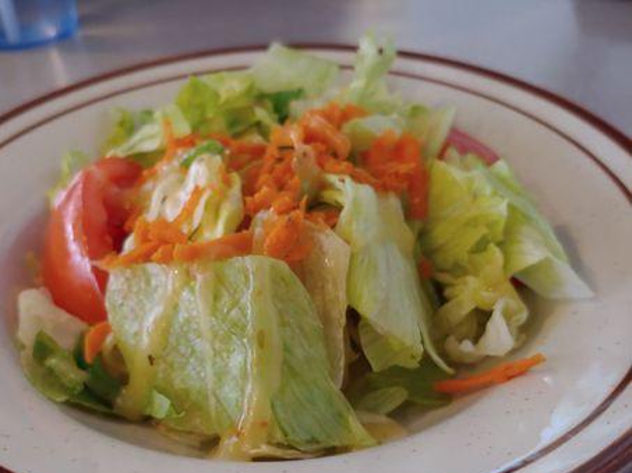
Camera-to-chopped lettuce near (229, 355) range? Report lengths in mm. Number only. 329
How far back from the lens is the creamy dressing drizzle near (257, 370)? Report lengths in mm. Number only. 324
I'd like the distance from the camera to the red tomato wedge near (87, 236). Report lengths in mm. Number only. 375
From where this photo was taken, how far away is the salad near (285, 261)? Report lengths in mm. Number only. 338
is the shredded carrot near (488, 376) further away than 500mm from cam No.
Find the distance between the spot at (515, 99) and the camera. Report lengths in mm. Number only. 412
Check which of the spot at (441, 448) and the spot at (138, 401) is farther from the camera. spot at (138, 401)
How far is the spot at (507, 416) from me, looking through this camera? Report lengths in mm. Number only. 308
